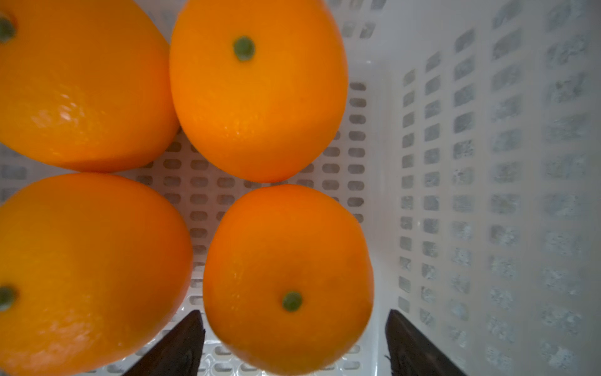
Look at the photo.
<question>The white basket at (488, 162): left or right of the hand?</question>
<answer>Right.</answer>
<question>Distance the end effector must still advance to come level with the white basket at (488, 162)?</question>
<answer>12mm.</answer>
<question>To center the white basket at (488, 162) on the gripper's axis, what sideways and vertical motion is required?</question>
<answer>71mm to the right, then 65mm up.</answer>
